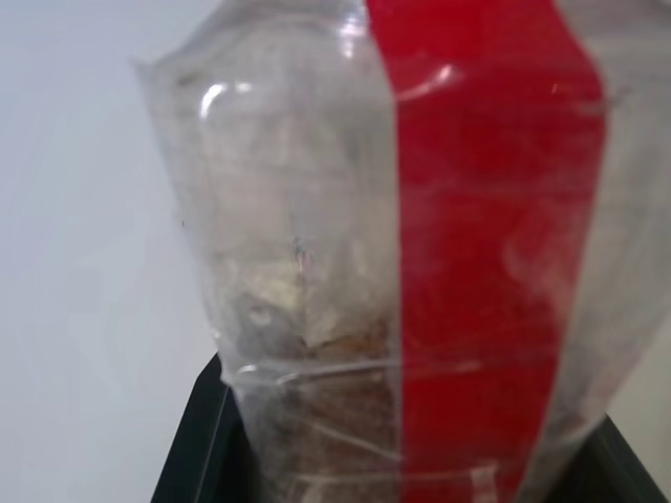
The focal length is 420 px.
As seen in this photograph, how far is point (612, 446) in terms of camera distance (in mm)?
65

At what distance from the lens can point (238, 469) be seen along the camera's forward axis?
6.1cm

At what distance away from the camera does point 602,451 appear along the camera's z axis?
2.56 inches

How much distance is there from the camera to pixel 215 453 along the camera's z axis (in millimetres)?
58

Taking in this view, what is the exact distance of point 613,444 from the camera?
0.213ft

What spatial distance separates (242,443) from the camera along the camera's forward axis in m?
0.062
